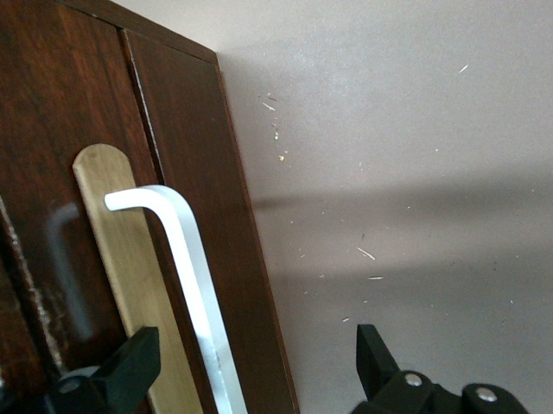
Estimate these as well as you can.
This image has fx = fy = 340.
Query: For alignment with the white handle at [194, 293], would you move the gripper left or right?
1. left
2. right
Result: 1.
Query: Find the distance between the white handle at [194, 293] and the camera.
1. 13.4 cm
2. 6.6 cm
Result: 1.
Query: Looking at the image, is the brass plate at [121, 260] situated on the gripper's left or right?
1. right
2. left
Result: 2.
